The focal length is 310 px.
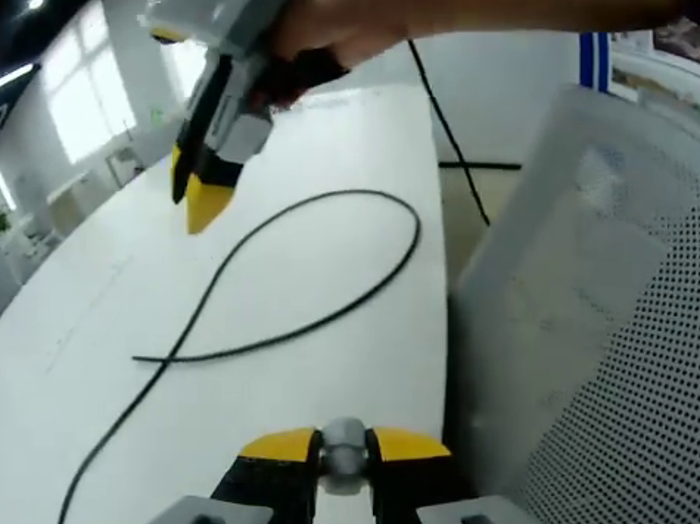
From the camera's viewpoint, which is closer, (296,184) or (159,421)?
(159,421)

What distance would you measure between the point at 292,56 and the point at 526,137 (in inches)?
91.58

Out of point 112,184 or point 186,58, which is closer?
point 186,58

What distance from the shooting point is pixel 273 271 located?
0.393m

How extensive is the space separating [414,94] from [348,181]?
3.265 ft

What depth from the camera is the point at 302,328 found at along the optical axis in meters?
0.306

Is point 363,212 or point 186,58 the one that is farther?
point 186,58

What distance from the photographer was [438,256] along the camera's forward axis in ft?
1.202

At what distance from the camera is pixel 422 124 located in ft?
2.741

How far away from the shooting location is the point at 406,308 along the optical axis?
1.021 feet

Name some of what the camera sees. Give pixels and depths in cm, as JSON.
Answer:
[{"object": "little grey gland", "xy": [341, 448], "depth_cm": 10.1}]

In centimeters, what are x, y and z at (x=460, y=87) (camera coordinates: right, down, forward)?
(75.9, -121.8, 181.9)

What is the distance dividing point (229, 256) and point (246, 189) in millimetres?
258

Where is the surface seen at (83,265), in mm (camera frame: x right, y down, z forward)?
(-646, -9, 554)

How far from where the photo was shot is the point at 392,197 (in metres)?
0.491

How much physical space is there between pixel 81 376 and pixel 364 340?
0.394 meters

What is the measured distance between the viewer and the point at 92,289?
1.503 ft

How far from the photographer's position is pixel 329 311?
325 millimetres
